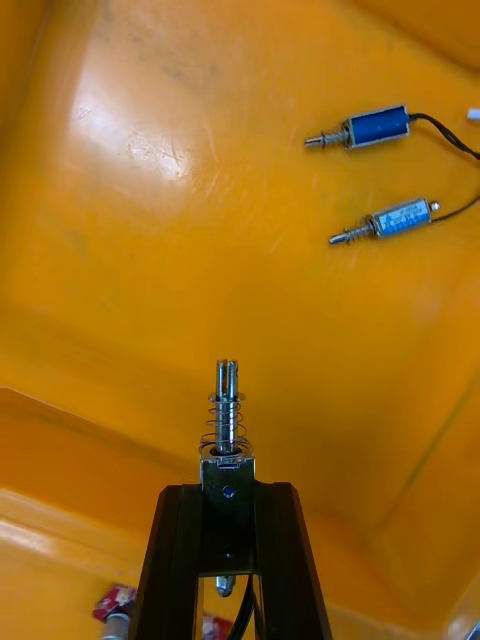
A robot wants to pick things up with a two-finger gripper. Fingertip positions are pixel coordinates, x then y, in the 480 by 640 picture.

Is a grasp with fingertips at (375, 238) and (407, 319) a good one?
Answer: No

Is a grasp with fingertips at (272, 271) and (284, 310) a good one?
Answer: No

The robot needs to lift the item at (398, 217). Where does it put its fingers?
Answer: [[364, 193], [380, 256]]

